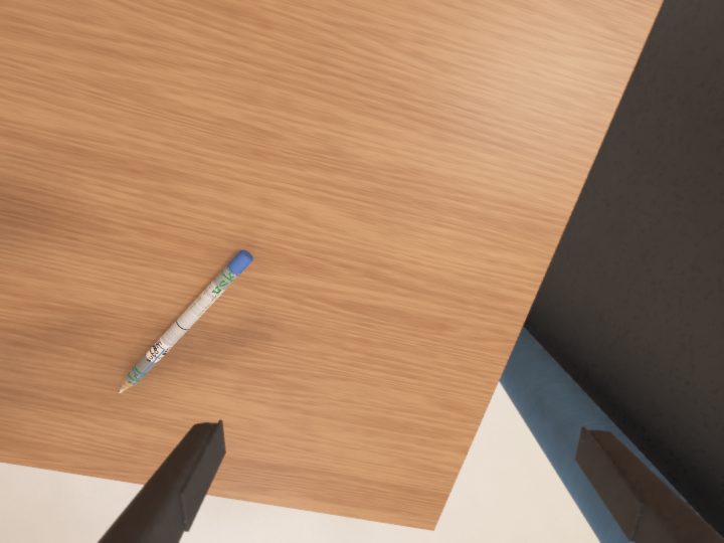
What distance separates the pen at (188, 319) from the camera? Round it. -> 27 cm
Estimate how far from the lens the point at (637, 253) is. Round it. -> 55 cm
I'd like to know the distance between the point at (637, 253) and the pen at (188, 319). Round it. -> 58 cm
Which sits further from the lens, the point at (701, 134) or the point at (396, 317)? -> the point at (701, 134)
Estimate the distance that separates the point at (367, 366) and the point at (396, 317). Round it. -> 5 cm
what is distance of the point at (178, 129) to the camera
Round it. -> 24 cm
